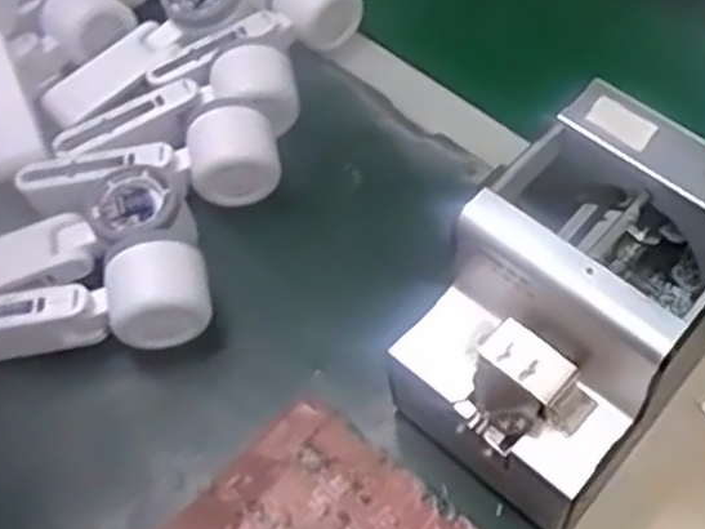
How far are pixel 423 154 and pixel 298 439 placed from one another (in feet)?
0.777

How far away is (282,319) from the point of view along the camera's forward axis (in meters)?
0.574

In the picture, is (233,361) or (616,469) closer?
(616,469)

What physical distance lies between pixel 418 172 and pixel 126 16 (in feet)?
0.786

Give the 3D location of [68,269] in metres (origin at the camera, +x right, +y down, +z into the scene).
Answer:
(-0.173, 0.002, 0.570)

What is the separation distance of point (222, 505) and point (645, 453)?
23.6 cm

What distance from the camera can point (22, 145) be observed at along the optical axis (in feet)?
1.982

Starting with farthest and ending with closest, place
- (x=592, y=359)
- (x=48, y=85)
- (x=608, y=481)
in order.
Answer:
(x=48, y=85), (x=608, y=481), (x=592, y=359)

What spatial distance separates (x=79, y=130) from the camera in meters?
0.617

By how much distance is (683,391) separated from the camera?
51.3cm

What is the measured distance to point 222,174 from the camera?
0.594 m

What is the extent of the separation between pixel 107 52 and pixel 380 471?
14.36 inches

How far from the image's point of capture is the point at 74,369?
56.8 centimetres

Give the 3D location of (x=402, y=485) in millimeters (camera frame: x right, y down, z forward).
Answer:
(27, 115, 467)

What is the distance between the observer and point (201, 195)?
1.952ft

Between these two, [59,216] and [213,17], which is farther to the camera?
[213,17]

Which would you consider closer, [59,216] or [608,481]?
[608,481]

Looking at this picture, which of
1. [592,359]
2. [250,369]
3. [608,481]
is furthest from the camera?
[250,369]

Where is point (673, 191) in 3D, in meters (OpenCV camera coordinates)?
(0.164, -0.037, 0.436)

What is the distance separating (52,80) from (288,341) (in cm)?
25.6

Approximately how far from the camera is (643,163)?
0.442 meters

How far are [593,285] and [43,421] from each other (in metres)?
0.338

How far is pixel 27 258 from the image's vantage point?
1.879ft
